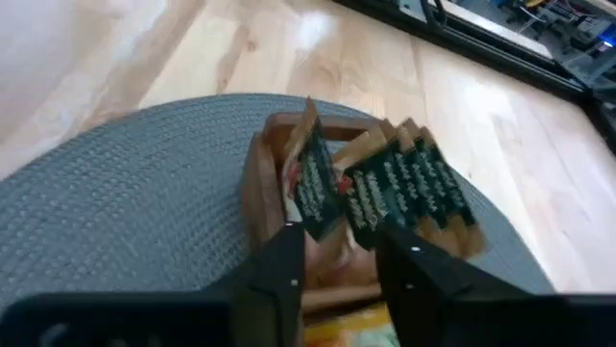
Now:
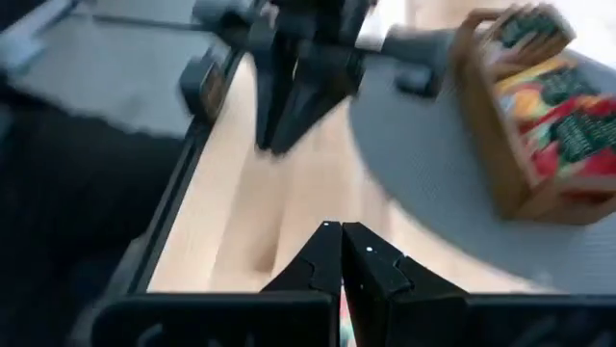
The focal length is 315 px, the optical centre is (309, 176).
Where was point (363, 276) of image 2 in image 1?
on the gripper
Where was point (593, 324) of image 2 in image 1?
on the gripper
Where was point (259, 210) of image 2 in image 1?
out of view
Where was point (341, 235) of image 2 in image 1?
on the gripper
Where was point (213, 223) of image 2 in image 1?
out of view
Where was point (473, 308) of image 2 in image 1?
on the gripper
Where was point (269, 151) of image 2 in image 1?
moved
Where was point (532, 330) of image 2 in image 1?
on the gripper
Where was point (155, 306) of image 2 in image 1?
on the gripper
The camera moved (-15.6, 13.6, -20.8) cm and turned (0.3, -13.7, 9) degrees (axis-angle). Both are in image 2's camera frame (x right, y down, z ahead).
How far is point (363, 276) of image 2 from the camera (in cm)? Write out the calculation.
Same point in image 1: it moves with the camera, so can't triangulate
Estimated depth ≈ 7.7 cm
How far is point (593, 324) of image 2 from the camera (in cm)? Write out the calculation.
Same point in image 1: it moves with the camera, so can't triangulate
Estimated depth ≈ 3.7 cm
